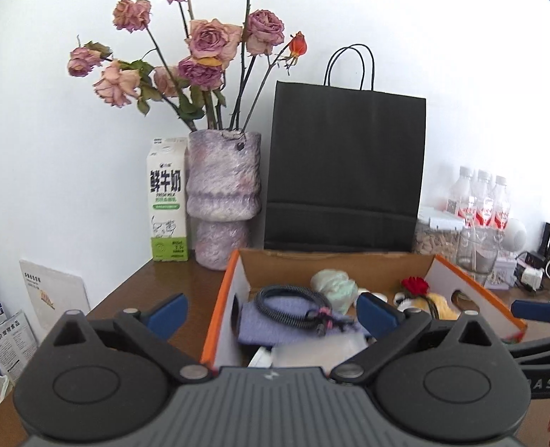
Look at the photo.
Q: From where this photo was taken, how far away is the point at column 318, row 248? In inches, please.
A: 17.0 in
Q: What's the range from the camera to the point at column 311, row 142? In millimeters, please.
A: 397 mm
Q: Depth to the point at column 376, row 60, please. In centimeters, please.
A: 44.1 cm
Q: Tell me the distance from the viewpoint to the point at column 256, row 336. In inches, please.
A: 9.0 in
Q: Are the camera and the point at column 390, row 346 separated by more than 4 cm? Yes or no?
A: yes
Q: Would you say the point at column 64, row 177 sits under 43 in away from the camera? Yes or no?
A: yes
